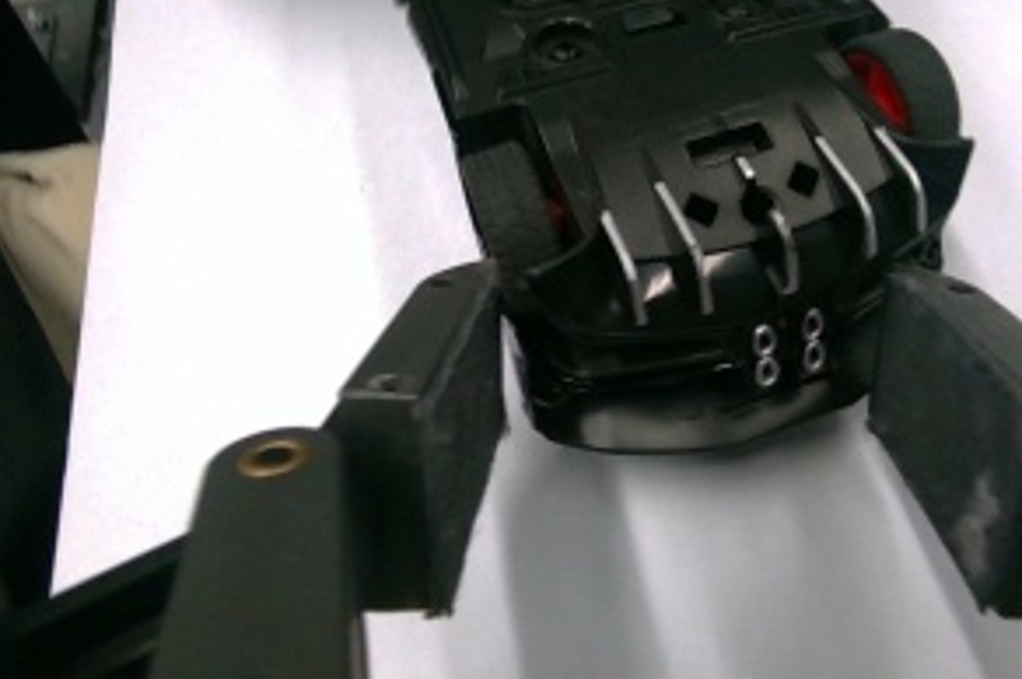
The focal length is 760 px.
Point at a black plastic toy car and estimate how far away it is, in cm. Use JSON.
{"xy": [715, 152], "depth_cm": 9.4}
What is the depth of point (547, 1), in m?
0.113
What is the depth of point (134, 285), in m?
0.141
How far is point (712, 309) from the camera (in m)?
0.086
